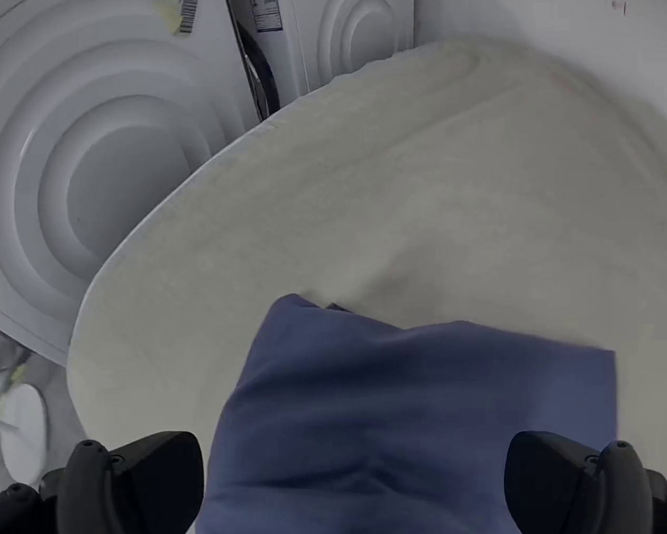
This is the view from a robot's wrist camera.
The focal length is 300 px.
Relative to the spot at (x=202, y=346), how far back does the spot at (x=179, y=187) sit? Close to 110 millimetres.
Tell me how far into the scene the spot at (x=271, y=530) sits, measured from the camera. It's 126 millimetres away.
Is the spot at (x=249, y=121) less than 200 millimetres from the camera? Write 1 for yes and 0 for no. 0
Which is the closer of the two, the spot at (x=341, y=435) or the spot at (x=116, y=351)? I'd say the spot at (x=341, y=435).
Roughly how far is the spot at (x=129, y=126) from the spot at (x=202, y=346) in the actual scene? About 338 millimetres, straight-line.
